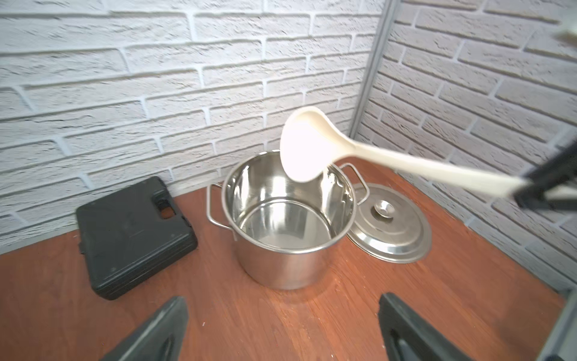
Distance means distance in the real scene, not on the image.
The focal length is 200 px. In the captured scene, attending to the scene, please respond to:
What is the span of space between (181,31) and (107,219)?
1.336 ft

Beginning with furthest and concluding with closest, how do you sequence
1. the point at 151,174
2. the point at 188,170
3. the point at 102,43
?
1. the point at 188,170
2. the point at 151,174
3. the point at 102,43

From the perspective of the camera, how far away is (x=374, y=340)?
38.2cm

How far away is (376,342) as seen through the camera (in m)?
0.380

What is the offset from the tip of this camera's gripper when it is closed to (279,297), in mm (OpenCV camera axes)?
(-11, 166, 325)

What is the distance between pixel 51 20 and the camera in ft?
1.073

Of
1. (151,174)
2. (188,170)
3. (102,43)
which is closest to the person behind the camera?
(102,43)

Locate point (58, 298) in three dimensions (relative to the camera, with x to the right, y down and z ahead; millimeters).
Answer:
(-442, 206, 394)

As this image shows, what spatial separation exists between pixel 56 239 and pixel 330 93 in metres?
0.850

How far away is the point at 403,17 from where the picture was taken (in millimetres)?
603

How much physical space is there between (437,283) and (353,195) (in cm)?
29.1

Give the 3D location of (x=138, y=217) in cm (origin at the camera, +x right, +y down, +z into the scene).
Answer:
(-32.5, 6.7, 45.3)

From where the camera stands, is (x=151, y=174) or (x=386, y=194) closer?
(x=151, y=174)

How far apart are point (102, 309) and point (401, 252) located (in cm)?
65.6

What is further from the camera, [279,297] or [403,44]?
[403,44]

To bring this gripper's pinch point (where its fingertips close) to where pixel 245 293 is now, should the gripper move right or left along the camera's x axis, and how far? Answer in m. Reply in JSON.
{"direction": "left", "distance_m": 0.081}

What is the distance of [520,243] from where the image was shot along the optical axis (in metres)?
0.523

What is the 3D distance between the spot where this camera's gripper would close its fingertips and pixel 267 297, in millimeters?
365

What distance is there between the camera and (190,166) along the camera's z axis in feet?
1.963

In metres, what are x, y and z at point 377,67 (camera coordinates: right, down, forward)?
(0.326, -0.387, 0.707)

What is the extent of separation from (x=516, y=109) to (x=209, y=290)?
78.5 cm

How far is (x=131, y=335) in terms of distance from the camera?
2.67 inches

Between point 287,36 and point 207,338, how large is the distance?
0.661 m

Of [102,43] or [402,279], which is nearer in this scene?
[102,43]

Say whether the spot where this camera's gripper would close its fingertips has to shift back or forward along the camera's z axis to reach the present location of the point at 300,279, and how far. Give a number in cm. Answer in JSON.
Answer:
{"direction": "forward", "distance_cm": 29.8}

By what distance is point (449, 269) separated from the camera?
492 millimetres

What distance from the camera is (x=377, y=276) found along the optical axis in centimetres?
46.5
